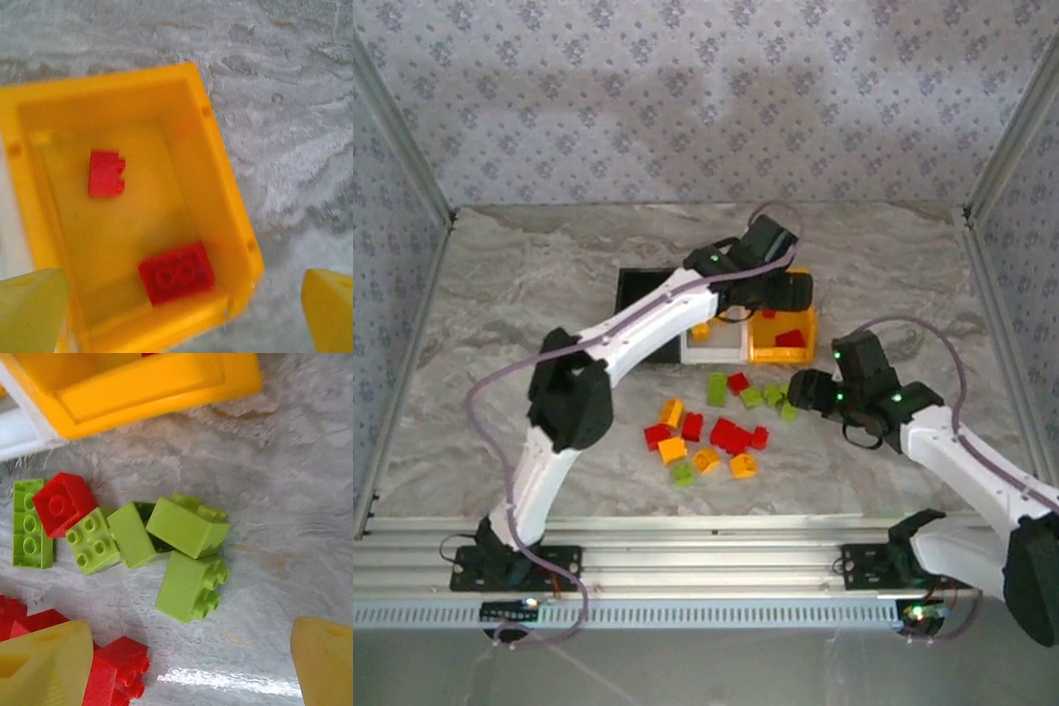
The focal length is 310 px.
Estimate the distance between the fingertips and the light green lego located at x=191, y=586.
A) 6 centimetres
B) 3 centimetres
A)
